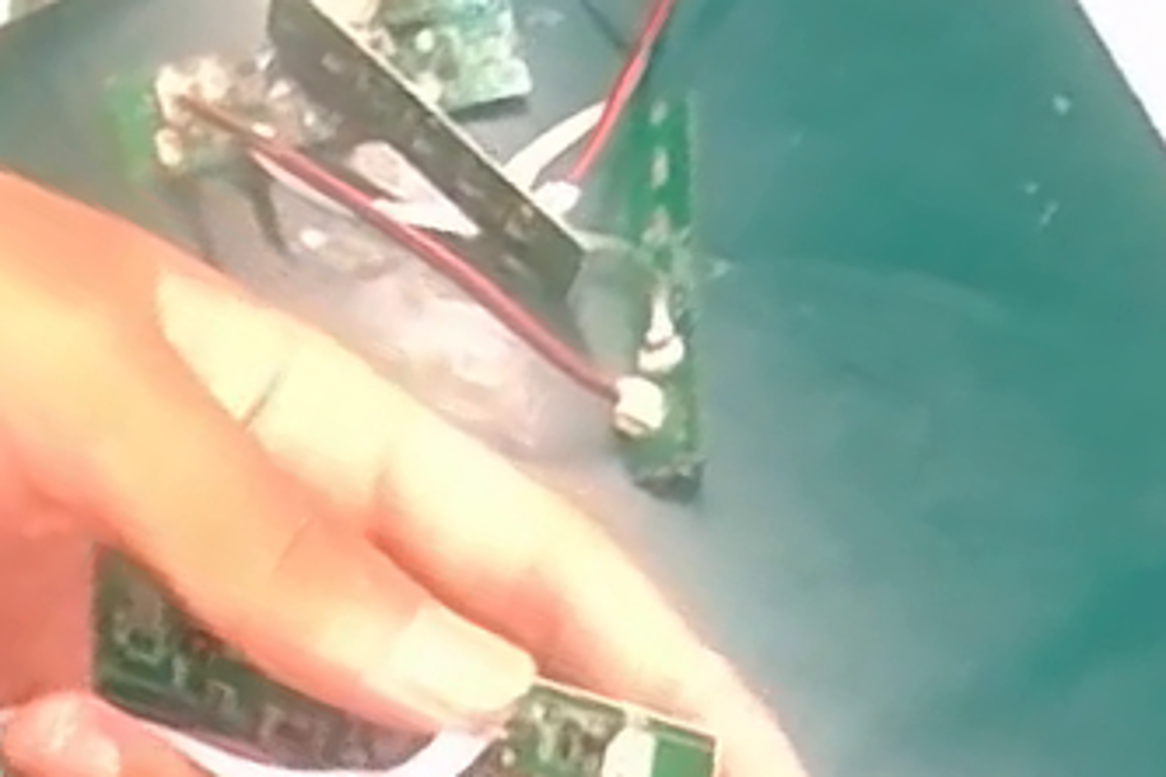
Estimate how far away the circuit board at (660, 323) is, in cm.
37.4
